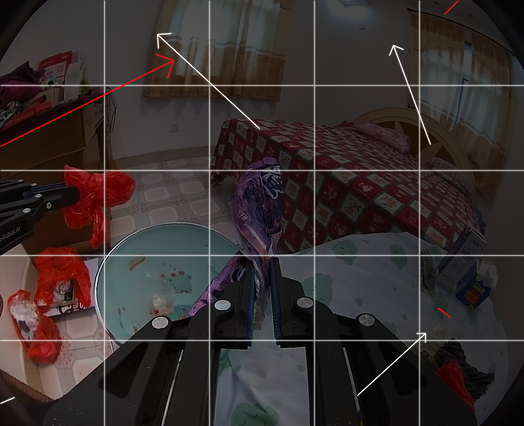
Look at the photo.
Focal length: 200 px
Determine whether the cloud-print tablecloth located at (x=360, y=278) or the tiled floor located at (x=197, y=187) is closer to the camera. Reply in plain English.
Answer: the cloud-print tablecloth
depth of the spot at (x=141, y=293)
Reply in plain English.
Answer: It's about 307 millimeters away.
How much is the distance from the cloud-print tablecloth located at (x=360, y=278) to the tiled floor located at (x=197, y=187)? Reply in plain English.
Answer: Looks like 1512 millimeters.
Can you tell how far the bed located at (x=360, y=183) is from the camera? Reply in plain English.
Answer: Maybe 614 millimeters.
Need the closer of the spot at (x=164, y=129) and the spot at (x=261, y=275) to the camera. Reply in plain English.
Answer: Looks like the spot at (x=261, y=275).
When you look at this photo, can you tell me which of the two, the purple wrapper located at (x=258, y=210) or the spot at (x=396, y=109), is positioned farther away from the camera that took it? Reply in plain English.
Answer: It's the spot at (x=396, y=109).
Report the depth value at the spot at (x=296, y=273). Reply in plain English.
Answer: Estimated at 269 millimeters.
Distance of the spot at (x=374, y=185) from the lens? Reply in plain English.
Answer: 603 millimeters from the camera.
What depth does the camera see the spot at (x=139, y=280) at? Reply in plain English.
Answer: I'd say 299 millimeters.
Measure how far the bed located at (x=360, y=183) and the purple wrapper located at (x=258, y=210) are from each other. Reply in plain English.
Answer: About 596 millimeters, straight-line.
